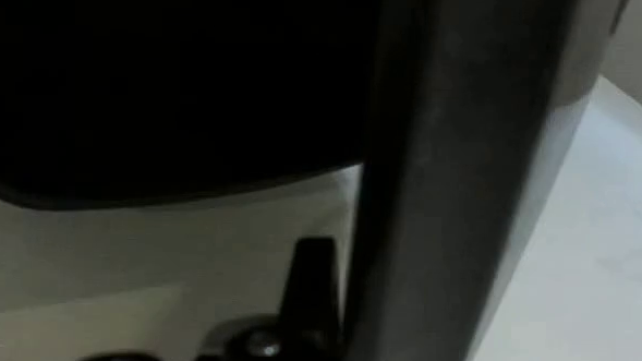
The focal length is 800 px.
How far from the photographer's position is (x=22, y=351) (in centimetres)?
36.7

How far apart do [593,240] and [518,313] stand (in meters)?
0.100

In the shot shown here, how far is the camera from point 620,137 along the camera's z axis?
24.90 inches

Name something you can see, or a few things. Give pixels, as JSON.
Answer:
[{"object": "lid", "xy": [472, 104]}]

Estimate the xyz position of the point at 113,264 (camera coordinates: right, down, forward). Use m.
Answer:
(-0.103, 0.042, 0.416)

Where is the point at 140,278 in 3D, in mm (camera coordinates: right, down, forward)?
(-89, 49, 411)

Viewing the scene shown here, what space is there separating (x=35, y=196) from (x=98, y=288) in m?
0.077

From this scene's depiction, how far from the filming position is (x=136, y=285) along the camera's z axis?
1.340ft

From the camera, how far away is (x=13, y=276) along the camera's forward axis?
1.312ft

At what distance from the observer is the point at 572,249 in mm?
514

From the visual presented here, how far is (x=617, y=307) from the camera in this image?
0.477 metres

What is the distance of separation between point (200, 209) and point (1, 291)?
112 millimetres

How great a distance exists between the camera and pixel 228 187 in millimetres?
361

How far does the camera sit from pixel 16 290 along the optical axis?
39.3 cm
